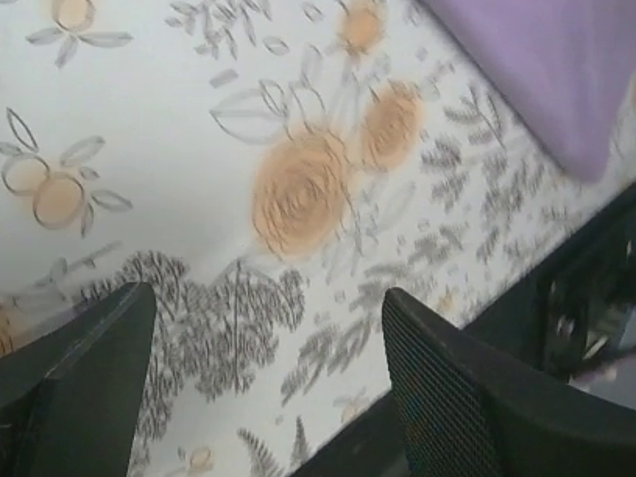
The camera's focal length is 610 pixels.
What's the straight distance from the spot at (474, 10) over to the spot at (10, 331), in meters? 0.184 m.
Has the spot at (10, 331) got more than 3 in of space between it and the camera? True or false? True.
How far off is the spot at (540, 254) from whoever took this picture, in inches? 12.8 in.
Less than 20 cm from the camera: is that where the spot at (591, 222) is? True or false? False.
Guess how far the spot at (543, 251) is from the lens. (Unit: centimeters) 32.8 cm.
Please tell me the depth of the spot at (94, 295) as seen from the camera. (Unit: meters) 0.150 m.
